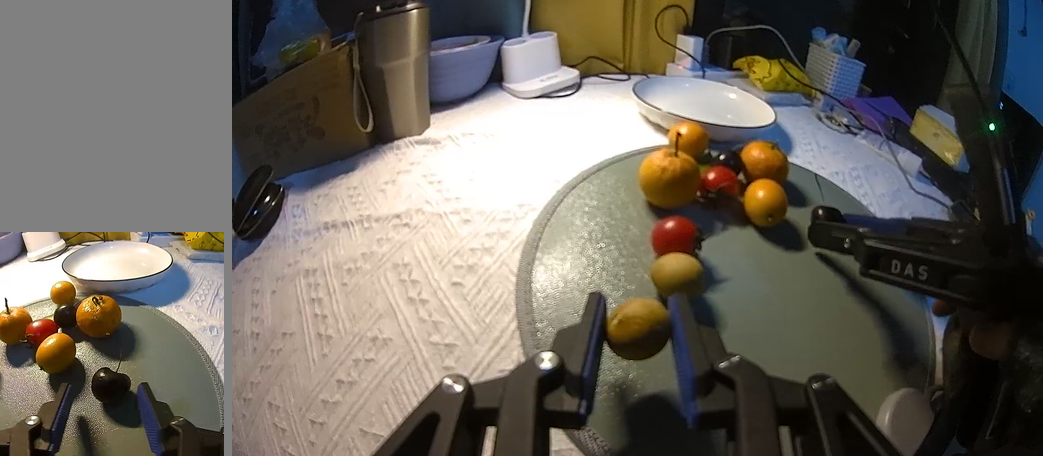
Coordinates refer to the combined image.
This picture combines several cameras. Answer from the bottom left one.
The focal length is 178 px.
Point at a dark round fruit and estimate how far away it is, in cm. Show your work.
Pixel: (65, 315)
Edge pixels: (63, 305), (66, 328)
Span in pixels = sqrt((66 - 63)^2 + (328 - 305)^2) = 23 px
Actual span: about 2.4 cm
Distance = focal length * actual span / span in pixels = 178 * 2.4 / 23 = 18.6 cm
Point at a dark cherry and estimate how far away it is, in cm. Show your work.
Pixel: (110, 383)
Edge pixels: (91, 379), (126, 393)
Span in pixels = sqrt((126 - 91)^2 + (393 - 379)^2) = 38 px
Actual span: about 2.7 cm
Distance = focal length * actual span / span in pixels = 178 * 2.7 / 38 = 12.6 cm
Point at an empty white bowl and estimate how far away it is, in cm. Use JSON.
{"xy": [118, 266], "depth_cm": 28.7}
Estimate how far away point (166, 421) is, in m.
0.07
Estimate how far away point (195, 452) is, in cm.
5.2
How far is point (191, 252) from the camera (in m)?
0.29
